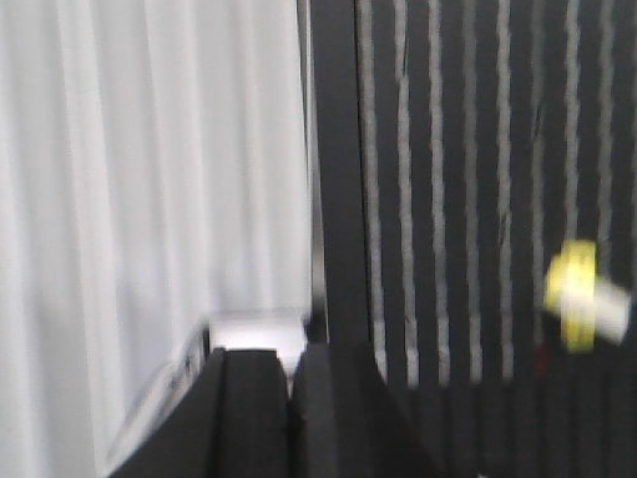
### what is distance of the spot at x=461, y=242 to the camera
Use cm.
30.7

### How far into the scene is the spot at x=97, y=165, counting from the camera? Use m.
1.017

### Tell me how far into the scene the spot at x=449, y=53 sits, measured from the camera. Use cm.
29.8

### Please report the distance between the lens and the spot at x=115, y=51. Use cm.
100.0

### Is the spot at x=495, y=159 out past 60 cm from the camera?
No

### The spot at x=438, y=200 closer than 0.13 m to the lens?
No

